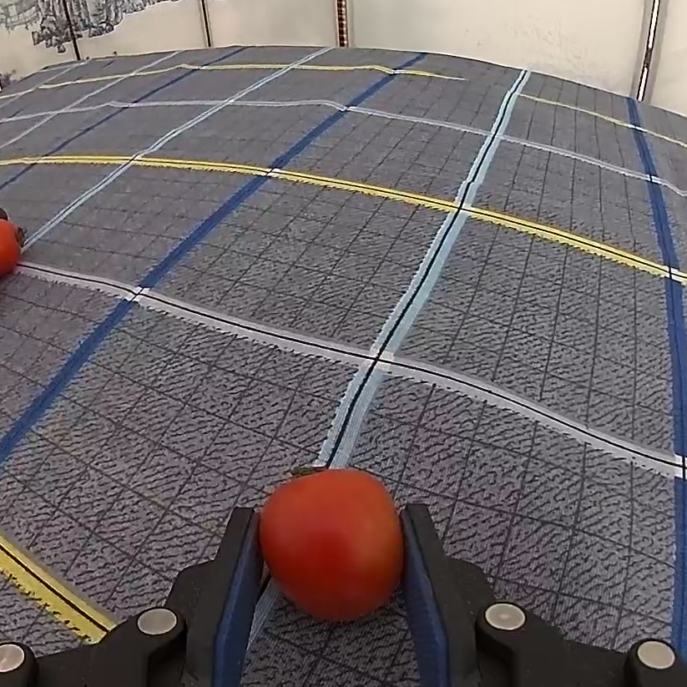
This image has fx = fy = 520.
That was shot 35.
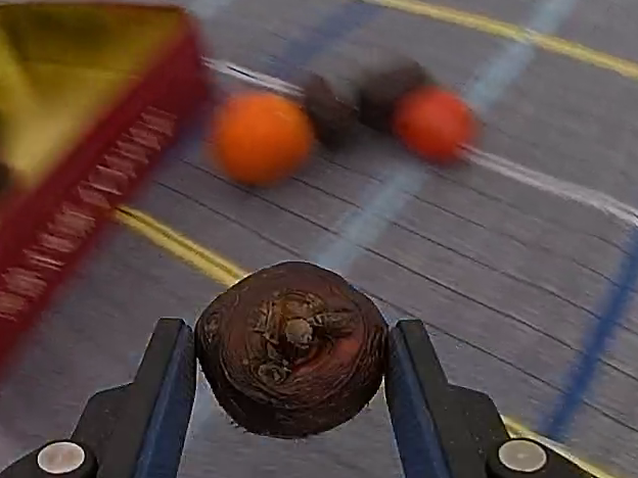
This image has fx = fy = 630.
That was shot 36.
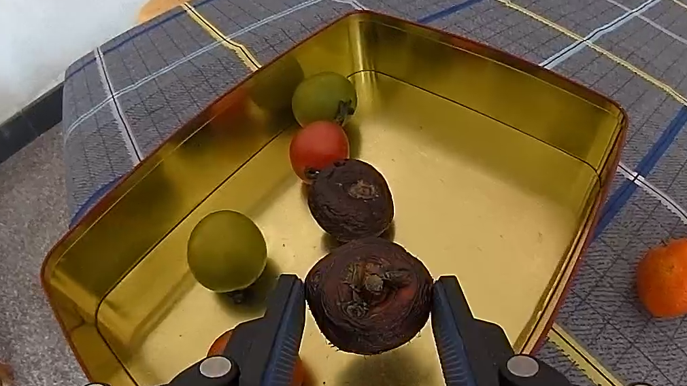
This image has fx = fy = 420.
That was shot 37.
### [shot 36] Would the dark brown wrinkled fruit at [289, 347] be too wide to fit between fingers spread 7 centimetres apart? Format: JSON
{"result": false}

